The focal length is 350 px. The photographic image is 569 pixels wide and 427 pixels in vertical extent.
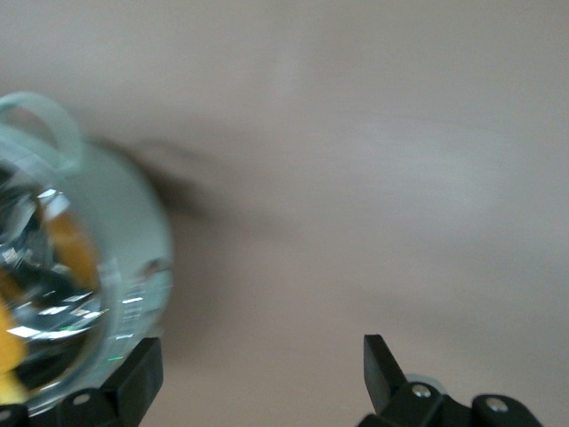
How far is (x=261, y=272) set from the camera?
391 mm

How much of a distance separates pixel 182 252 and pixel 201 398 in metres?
0.190

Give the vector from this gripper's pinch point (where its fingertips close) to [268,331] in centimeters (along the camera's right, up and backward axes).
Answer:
(-1.0, -7.8, -24.1)

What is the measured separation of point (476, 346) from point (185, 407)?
363 mm

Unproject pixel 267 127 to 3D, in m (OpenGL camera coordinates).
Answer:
(-0.021, 0.091, -0.361)

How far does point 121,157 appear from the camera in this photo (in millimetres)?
370

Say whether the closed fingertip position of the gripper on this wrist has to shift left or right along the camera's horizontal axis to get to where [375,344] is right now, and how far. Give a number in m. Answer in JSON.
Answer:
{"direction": "right", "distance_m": 0.046}

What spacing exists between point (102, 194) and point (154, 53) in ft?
0.545

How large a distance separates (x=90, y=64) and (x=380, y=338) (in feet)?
1.251

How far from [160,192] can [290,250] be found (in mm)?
156

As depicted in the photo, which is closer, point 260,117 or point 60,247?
point 60,247

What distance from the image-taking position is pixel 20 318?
0.918 feet

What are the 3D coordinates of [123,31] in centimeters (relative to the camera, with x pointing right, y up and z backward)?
(-16.6, 18.6, -34.6)

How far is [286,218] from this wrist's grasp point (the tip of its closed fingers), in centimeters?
22.3

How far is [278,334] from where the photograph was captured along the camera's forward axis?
1.331ft

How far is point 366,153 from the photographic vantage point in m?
0.364

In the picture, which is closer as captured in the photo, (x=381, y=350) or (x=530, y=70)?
(x=381, y=350)

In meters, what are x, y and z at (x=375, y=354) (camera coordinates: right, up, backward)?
(0.034, -0.053, -0.129)

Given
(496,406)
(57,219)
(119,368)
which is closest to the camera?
(496,406)

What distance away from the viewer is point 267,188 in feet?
1.224

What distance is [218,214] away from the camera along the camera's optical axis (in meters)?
0.380

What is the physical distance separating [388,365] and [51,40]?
427mm

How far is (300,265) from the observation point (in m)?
0.389

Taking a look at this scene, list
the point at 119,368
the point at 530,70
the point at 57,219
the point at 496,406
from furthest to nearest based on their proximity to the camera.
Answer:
the point at 530,70 → the point at 57,219 → the point at 119,368 → the point at 496,406

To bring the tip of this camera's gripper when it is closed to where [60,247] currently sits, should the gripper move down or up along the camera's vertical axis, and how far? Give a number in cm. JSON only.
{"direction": "up", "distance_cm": 3.3}

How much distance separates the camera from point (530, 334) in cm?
39.9
